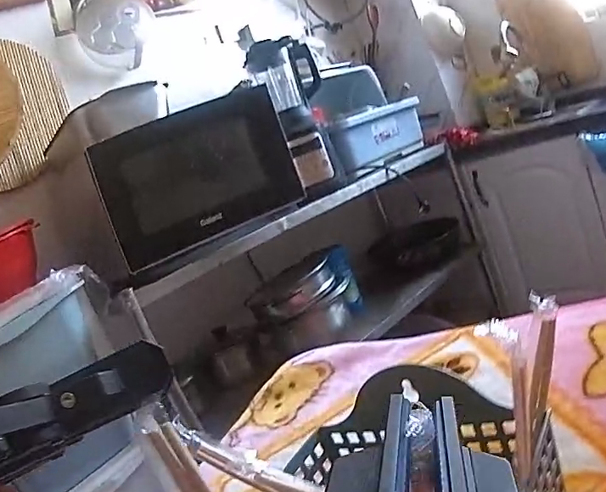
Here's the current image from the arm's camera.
The estimated depth of point (288, 289) from the camera is 1.20 metres.
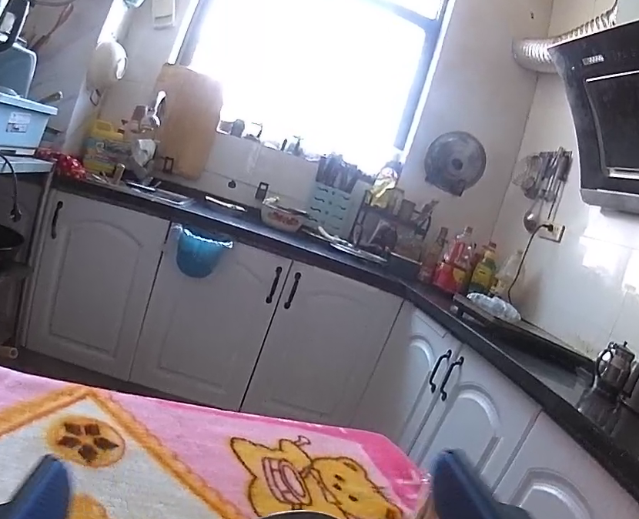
The estimated depth of point (127, 140) from the camera is 1.74 metres.
